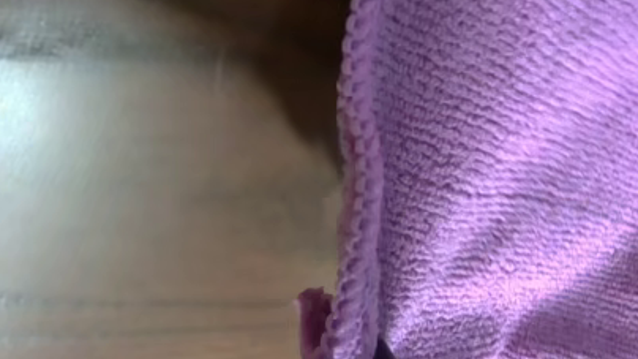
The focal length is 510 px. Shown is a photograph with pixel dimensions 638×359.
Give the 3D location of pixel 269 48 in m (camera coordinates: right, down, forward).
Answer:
(-0.008, -0.022, 0.088)

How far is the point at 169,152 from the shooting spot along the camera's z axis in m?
0.096

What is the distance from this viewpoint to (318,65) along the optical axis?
0.308 ft

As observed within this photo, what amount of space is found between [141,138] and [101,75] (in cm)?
1.4

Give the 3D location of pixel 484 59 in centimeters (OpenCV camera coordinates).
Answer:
(2.7, -2.0, 8.4)

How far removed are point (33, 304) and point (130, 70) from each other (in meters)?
0.062

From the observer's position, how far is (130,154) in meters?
0.093

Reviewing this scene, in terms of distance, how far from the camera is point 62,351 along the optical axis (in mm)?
129

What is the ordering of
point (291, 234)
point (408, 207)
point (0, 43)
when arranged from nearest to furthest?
point (0, 43) < point (408, 207) < point (291, 234)

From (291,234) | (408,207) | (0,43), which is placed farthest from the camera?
(291,234)

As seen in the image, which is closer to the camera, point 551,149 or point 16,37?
point 16,37

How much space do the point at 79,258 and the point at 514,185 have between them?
8.9 cm

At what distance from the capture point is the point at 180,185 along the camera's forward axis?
10.3 centimetres

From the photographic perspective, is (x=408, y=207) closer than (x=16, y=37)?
No

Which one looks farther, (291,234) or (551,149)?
(291,234)

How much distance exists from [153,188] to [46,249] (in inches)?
0.96

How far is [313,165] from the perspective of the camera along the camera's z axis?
114mm

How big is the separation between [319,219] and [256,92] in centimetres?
4.5

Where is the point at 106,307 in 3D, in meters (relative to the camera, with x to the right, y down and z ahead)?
(-0.050, 0.030, 0.123)

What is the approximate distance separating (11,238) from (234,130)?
0.150ft

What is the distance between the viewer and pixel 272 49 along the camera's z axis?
88 millimetres

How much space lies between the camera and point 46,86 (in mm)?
78

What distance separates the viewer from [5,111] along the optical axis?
0.259ft
